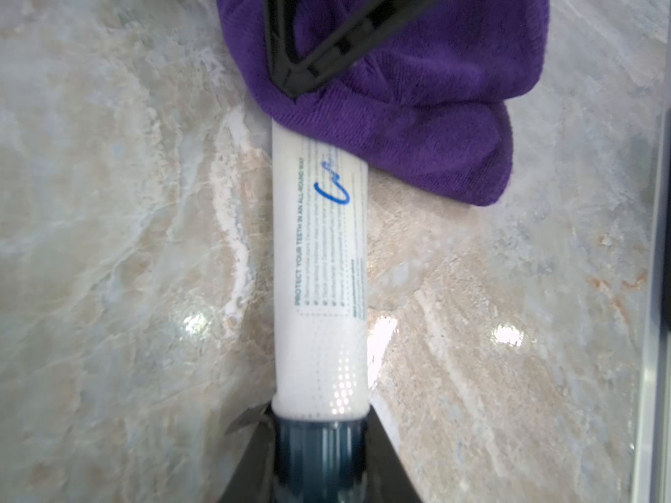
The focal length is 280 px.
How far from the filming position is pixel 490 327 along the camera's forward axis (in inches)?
5.37

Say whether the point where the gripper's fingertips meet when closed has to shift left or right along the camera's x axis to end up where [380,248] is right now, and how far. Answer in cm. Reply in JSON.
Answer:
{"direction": "right", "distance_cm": 2.4}

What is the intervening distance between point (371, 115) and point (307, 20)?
3.8 cm

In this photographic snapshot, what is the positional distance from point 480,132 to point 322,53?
83 millimetres

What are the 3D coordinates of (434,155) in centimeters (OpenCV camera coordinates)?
(4.3, -4.0, 12.7)

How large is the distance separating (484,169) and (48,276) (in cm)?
17.6

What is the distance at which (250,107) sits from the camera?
12.2cm

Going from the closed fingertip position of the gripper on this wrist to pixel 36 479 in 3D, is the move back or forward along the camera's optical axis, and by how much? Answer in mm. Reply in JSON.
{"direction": "back", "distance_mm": 20}

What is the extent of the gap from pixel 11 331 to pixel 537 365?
0.675 ft

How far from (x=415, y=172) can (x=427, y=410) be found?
94 mm

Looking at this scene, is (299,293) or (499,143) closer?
(299,293)

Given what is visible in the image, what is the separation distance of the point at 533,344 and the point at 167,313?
16.3 centimetres

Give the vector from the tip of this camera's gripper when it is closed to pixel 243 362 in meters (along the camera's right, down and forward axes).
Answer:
(-0.028, -0.014, 0.003)

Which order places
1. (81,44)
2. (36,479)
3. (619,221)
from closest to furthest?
1. (36,479)
2. (81,44)
3. (619,221)

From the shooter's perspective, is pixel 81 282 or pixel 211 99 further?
pixel 211 99

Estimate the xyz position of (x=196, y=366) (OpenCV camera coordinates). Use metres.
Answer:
(-0.047, 0.037, 0.093)

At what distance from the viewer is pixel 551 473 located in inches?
5.01

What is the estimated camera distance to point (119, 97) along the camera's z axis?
10.6 centimetres

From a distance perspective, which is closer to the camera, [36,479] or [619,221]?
[36,479]

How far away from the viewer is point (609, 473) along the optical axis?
137 mm

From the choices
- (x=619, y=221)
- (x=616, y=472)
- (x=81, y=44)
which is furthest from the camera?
(x=619, y=221)

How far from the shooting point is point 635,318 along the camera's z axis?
0.554 ft

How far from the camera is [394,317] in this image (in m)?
0.12

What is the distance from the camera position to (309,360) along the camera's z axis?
0.269ft

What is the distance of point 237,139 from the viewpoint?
117 mm

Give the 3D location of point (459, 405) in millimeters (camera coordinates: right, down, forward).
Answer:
(52, 61, 121)

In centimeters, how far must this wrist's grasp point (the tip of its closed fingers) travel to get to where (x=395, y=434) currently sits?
3.4
